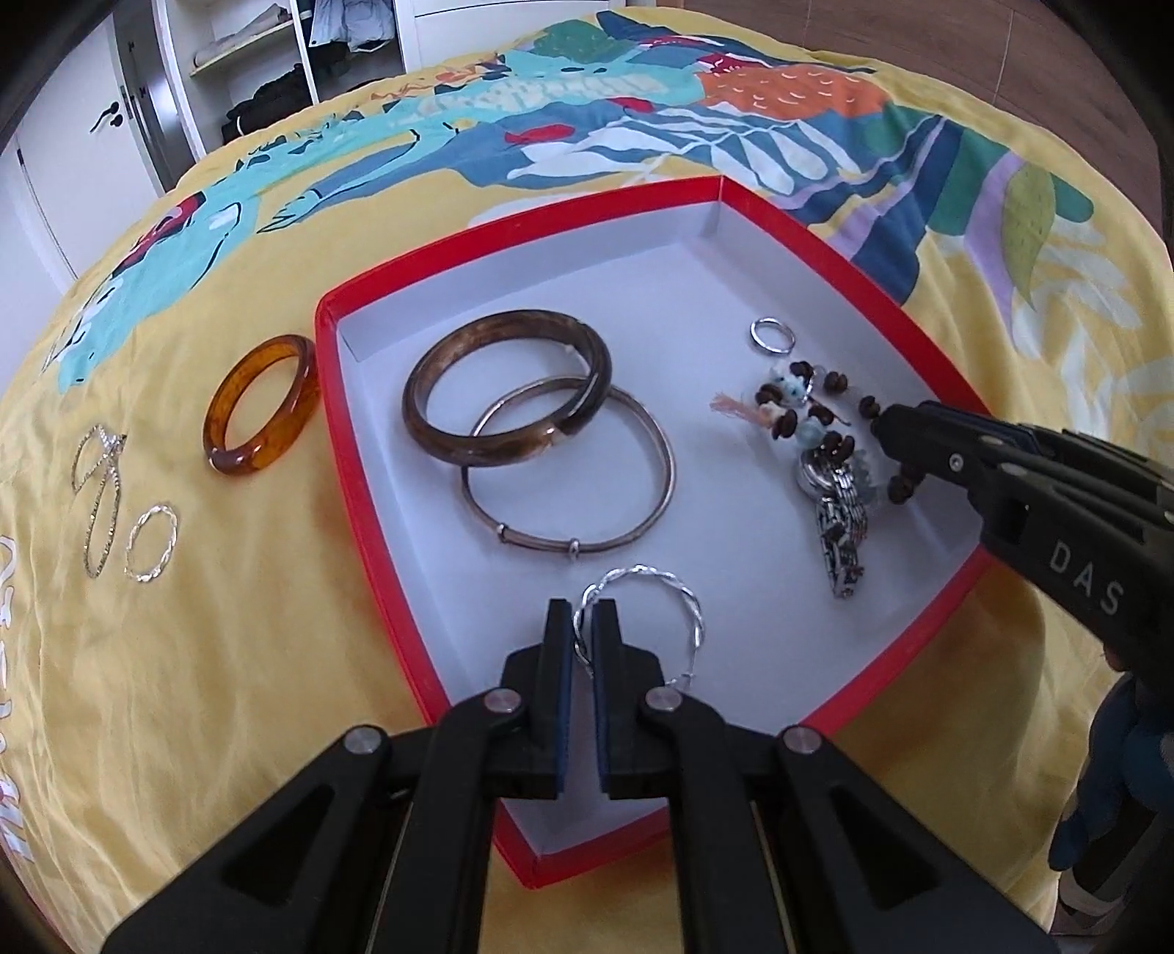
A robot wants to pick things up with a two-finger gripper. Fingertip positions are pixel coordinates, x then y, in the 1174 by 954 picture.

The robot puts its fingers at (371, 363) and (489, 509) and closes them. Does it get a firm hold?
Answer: No

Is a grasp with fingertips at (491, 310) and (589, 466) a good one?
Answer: Yes

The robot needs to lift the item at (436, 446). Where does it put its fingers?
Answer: [[418, 353], [608, 448]]

